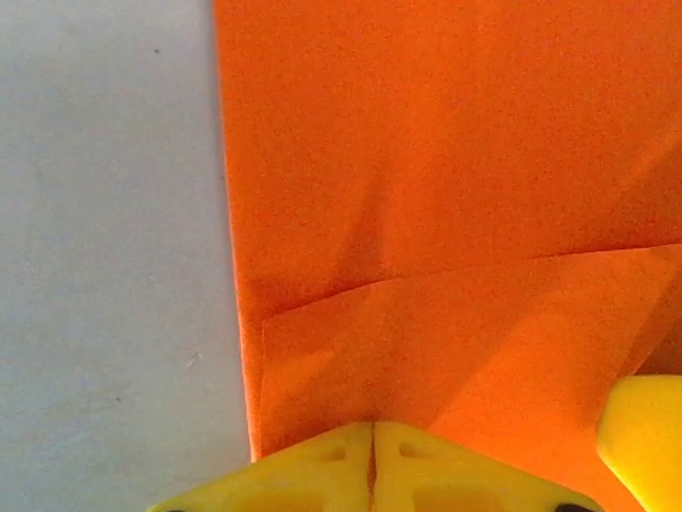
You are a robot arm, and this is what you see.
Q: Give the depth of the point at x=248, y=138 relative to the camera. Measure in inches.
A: 3.0 inches.
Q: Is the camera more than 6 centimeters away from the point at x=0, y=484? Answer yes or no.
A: Yes.
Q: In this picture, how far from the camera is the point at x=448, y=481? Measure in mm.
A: 70 millimeters.
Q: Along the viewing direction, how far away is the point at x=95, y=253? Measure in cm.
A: 7.3 centimeters.
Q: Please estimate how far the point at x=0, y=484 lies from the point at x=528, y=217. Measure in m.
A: 0.087 meters.
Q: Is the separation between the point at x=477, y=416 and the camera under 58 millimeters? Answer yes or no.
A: No.
